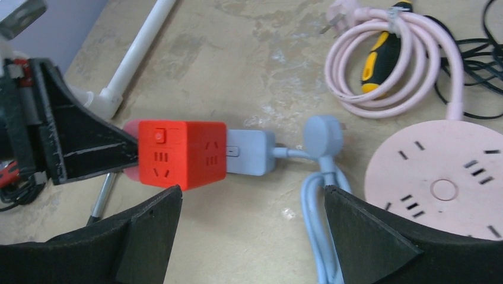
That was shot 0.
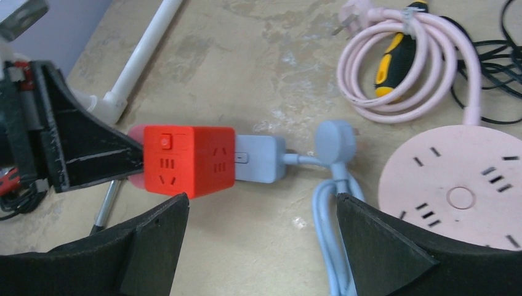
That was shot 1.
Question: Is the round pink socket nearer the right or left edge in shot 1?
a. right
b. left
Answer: b

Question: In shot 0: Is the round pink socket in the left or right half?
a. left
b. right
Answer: a

